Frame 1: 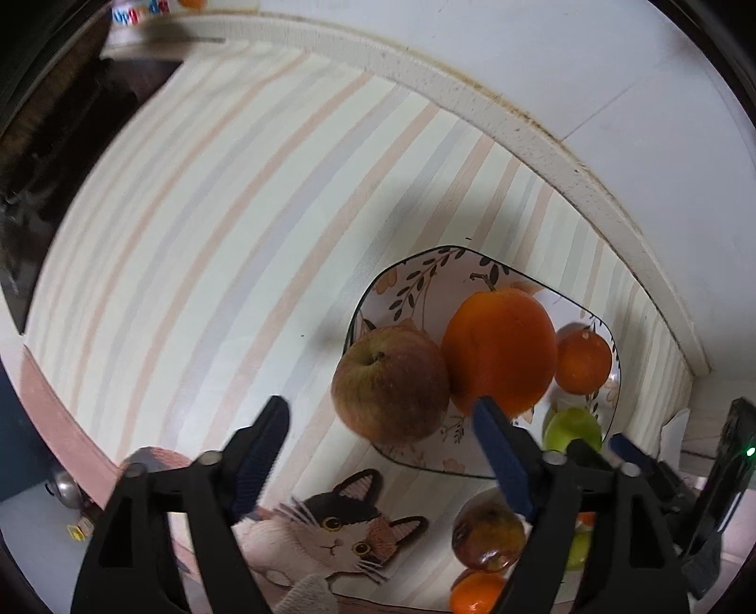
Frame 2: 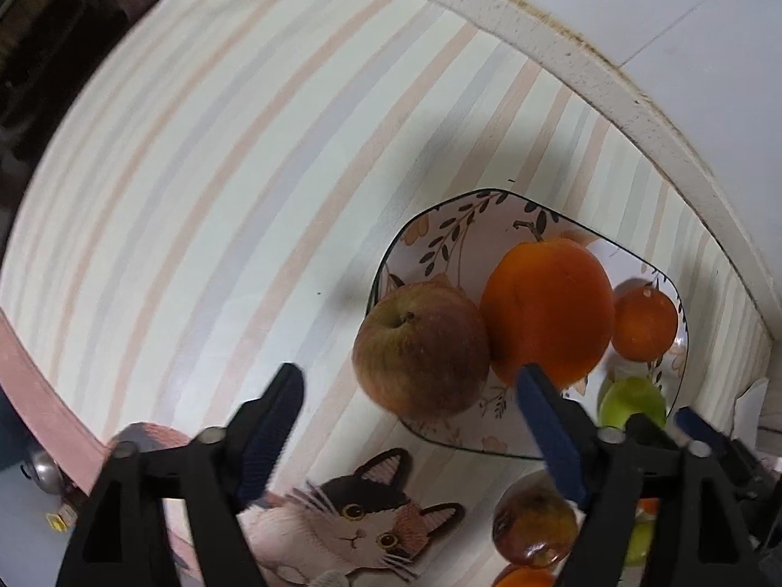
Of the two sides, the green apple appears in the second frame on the right.
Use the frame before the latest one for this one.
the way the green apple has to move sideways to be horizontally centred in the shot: left.
